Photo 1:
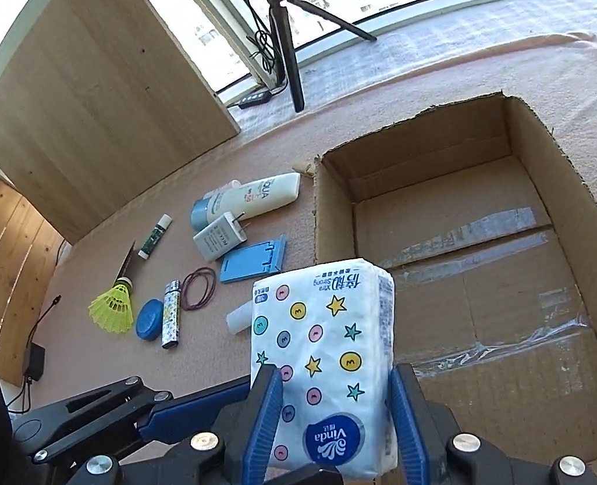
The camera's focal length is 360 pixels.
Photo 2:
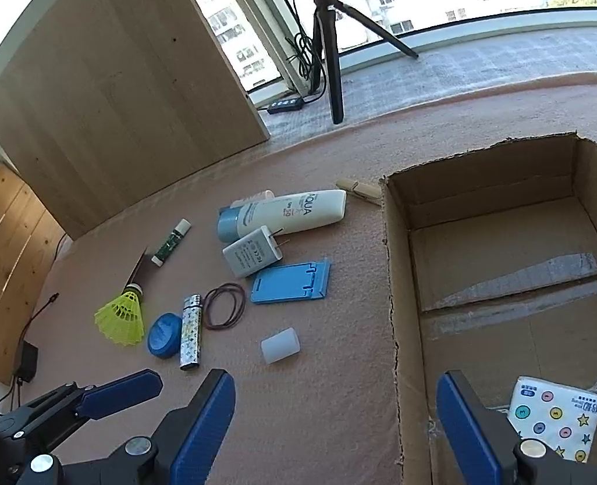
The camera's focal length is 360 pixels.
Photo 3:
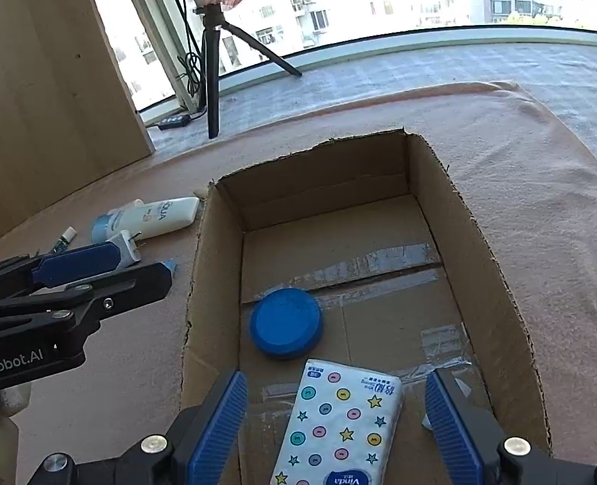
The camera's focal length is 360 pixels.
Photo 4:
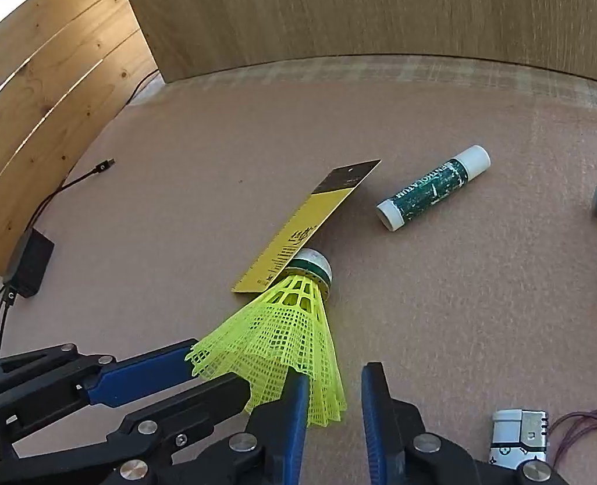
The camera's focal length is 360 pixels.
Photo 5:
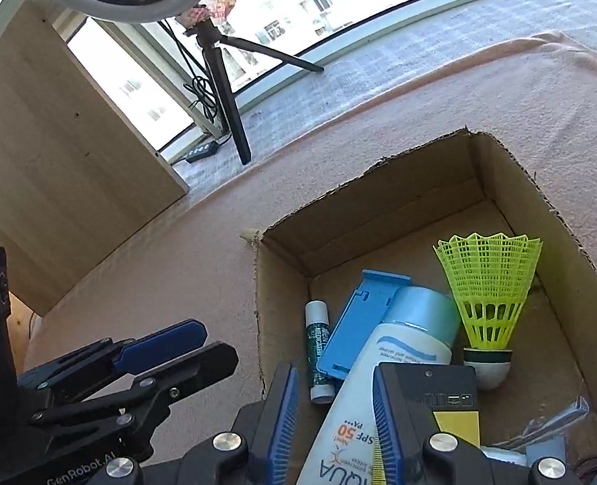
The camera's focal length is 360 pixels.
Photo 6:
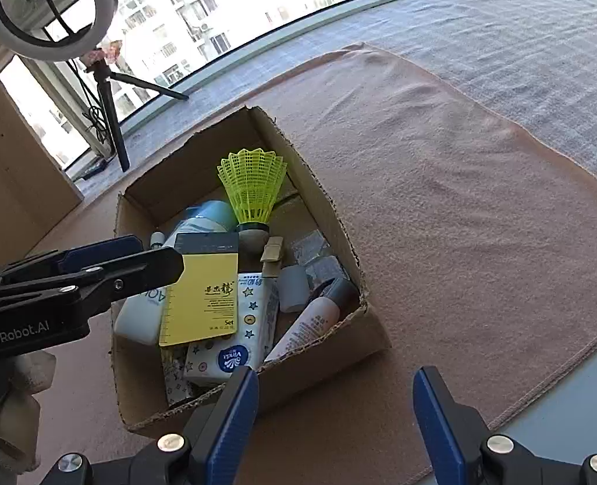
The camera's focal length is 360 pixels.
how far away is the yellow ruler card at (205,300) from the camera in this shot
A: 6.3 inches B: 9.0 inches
B
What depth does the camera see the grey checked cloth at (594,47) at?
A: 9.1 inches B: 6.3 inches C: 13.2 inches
C
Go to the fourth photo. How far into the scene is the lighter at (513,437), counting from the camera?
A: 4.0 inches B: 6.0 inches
A
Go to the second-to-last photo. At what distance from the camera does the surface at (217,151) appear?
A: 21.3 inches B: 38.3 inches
A
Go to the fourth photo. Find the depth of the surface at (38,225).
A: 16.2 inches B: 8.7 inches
A
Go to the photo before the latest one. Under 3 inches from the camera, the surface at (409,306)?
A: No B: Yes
A
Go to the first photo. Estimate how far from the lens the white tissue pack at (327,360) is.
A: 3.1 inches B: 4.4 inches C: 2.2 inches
B
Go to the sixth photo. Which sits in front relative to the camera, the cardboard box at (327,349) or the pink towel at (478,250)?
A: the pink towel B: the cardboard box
B
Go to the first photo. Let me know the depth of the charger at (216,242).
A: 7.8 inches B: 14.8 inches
B
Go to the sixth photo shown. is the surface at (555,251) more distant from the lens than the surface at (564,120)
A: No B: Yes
A
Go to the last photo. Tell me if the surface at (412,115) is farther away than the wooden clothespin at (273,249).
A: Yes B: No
A
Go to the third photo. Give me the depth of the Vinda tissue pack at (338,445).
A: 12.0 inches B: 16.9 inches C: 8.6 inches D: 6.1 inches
D
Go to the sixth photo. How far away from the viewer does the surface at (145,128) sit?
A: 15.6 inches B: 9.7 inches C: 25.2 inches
C
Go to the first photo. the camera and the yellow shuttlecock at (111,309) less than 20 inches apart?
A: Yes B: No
A
